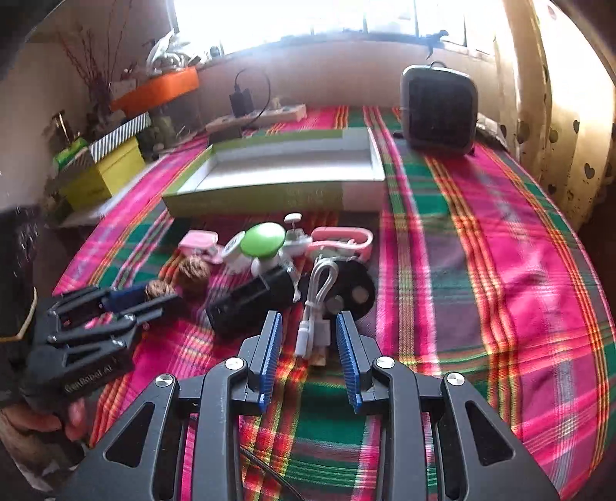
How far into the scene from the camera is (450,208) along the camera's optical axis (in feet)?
0.675

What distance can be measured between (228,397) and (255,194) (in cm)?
18.9

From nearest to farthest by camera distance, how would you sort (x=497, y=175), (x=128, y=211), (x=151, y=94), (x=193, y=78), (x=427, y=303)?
(x=427, y=303), (x=497, y=175), (x=128, y=211), (x=151, y=94), (x=193, y=78)

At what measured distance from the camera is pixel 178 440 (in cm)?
5.0

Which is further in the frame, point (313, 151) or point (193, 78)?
point (193, 78)

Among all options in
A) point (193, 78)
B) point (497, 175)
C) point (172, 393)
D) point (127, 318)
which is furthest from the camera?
point (193, 78)

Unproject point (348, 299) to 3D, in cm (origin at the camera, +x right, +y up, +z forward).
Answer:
(2.4, -2.3, 13.1)

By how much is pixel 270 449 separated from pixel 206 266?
0.137 meters

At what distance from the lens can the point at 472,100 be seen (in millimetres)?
209

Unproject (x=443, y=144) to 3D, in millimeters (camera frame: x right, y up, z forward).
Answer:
(200, 167, 275)

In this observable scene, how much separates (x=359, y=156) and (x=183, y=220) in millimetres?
240

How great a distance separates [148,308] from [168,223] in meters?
0.158

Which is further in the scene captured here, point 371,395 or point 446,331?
point 446,331

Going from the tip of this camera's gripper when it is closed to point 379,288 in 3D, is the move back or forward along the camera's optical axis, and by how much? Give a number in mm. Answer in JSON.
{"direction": "forward", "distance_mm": 30}

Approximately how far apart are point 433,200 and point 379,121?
0.989ft

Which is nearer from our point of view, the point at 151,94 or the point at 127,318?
the point at 127,318

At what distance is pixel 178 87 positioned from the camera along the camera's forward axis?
1.468ft

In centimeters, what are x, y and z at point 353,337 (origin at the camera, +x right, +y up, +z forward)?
(2.0, -3.4, 9.6)

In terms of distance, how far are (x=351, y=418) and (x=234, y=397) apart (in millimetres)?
74

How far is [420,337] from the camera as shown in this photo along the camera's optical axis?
13.0 cm

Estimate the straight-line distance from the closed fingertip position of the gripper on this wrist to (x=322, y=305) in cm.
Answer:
1.4

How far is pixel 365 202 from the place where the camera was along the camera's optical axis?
0.208 metres

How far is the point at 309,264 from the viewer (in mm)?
182

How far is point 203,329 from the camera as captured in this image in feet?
0.504

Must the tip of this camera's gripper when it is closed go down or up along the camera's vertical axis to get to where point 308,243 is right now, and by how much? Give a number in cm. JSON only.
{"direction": "up", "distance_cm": 4.8}

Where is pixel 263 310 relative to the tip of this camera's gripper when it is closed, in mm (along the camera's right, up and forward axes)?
(-28, 3, 19)

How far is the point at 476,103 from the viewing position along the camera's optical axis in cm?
21.1
